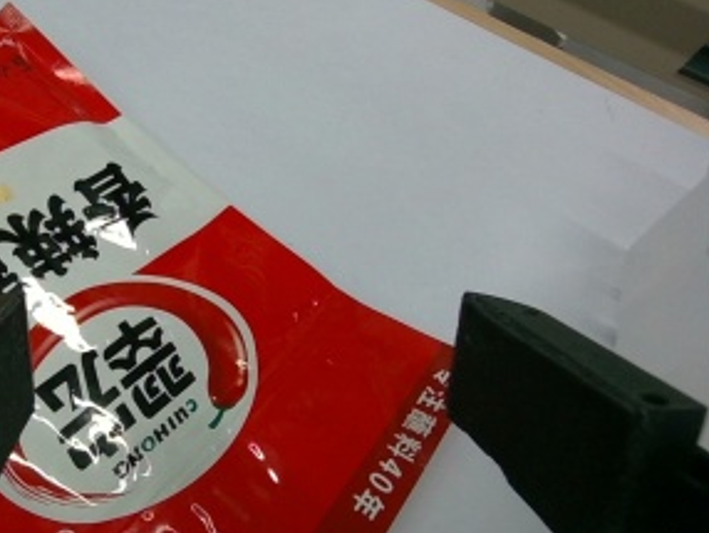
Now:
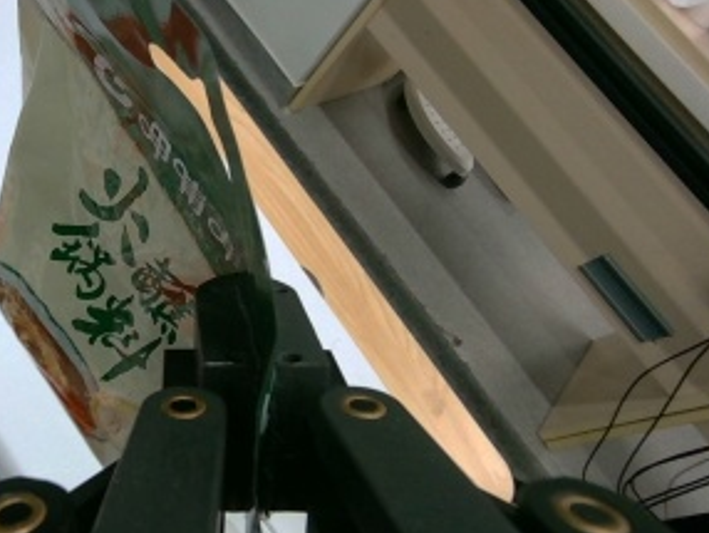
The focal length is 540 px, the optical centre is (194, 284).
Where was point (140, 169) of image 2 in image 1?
out of view
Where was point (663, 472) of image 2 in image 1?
out of view
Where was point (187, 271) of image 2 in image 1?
out of view
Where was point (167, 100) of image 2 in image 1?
out of view
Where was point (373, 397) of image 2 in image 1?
on the gripper
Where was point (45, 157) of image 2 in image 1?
out of view
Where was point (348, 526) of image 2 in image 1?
on the gripper
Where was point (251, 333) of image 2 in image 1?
on the gripper
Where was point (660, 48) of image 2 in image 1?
out of view
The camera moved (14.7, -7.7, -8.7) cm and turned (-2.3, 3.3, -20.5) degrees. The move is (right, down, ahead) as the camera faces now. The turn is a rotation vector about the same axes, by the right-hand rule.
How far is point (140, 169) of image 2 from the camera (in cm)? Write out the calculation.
In image 1: out of view, so can't triangulate
Depth by eye ≈ 11.2 cm
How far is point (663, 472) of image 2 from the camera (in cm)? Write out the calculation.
In image 1: out of view, so can't triangulate
Depth by eye ≈ 133.6 cm
